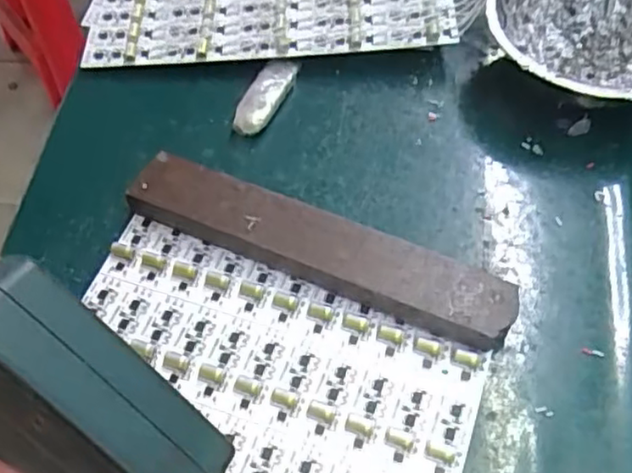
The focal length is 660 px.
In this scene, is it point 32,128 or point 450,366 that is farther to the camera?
point 32,128

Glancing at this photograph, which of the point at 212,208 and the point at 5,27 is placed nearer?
the point at 212,208

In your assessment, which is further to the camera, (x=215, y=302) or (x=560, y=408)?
(x=215, y=302)

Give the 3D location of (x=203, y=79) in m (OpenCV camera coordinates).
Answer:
(-0.068, -0.095, 0.406)

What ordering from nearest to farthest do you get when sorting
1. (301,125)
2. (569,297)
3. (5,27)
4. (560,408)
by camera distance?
(560,408), (569,297), (301,125), (5,27)

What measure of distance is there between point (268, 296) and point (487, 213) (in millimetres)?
123

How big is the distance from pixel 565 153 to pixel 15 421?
0.307 metres

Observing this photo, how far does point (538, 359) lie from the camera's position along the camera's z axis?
30.1 centimetres

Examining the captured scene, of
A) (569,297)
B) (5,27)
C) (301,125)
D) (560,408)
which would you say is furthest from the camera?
(5,27)

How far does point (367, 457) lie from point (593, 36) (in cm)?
28.7

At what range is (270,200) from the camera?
343mm

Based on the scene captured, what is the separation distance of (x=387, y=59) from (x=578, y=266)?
0.171 metres

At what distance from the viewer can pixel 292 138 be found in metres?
0.383

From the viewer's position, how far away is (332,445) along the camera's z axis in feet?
0.921

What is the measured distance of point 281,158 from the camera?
37.4cm

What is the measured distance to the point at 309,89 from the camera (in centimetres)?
40.9

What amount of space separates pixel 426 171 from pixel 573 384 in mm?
137

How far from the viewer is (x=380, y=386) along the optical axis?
0.295 metres

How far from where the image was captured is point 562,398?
0.290 metres

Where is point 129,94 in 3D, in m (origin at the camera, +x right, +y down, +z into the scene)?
(-0.115, -0.087, 0.412)

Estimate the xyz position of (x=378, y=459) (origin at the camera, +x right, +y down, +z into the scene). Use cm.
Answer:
(2.7, 9.5, 27.8)

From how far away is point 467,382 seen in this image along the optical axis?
0.295m

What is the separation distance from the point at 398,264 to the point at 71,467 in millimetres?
182
